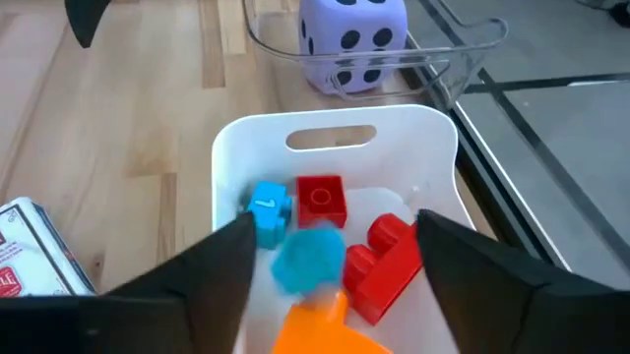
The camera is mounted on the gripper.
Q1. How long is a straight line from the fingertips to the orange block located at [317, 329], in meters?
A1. approx. 0.075 m

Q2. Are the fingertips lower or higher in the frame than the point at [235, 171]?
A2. lower

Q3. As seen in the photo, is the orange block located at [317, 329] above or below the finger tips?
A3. below

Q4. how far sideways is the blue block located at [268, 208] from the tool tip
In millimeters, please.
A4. 38 mm left

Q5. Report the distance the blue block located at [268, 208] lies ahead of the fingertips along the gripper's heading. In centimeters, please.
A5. approx. 8.1 cm

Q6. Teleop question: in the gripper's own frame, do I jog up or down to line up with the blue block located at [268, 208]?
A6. down

